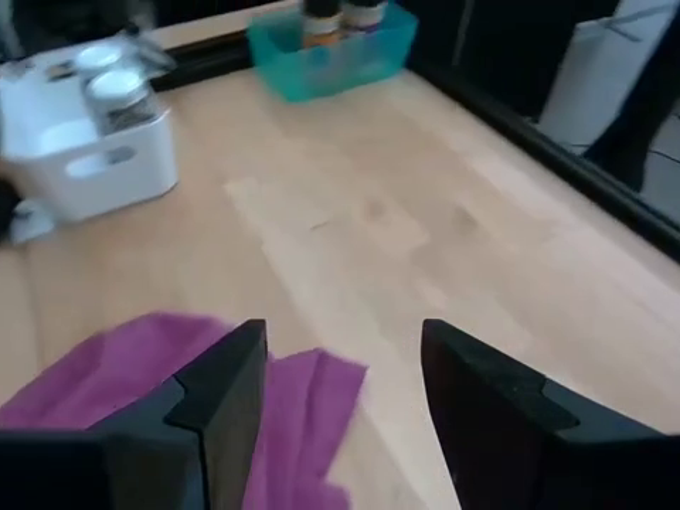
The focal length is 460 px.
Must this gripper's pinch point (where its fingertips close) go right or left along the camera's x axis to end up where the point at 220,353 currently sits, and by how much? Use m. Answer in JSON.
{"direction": "left", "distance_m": 0.023}

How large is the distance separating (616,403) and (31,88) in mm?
618

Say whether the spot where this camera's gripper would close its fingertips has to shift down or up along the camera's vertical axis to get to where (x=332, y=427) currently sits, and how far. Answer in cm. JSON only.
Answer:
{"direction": "down", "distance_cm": 9.0}

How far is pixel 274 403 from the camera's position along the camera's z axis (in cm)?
28.1

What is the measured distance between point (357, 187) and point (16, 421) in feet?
1.120

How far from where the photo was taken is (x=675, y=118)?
6.906 feet

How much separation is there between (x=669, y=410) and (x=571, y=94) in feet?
7.409

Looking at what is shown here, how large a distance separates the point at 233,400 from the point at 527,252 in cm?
38.5

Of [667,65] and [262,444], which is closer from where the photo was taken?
[262,444]

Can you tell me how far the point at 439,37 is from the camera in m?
1.525

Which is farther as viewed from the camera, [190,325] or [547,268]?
[547,268]

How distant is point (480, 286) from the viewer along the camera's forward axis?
1.262ft

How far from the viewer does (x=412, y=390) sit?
322mm

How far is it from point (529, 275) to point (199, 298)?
0.898 ft

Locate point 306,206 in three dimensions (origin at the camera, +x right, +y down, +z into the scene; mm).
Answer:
(-33, -47, 442)

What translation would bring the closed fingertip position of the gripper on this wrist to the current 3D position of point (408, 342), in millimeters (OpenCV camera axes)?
(49, 46, 238)

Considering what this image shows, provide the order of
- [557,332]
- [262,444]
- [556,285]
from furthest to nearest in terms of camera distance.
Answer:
[556,285]
[557,332]
[262,444]

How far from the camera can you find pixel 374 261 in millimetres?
398

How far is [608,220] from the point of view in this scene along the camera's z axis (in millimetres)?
439

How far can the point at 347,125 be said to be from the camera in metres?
0.532

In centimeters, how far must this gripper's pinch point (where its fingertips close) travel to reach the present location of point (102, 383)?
24.0

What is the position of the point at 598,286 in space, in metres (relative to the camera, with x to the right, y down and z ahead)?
(0.209, 0.026, 0.389)

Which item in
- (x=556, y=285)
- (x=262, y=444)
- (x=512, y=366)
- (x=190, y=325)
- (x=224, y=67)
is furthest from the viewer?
(x=224, y=67)

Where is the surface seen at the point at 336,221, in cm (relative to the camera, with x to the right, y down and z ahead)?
(-0.4, -3.1, 42.9)

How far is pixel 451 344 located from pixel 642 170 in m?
1.968

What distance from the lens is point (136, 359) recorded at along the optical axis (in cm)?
30.3

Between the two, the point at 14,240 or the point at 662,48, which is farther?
the point at 662,48
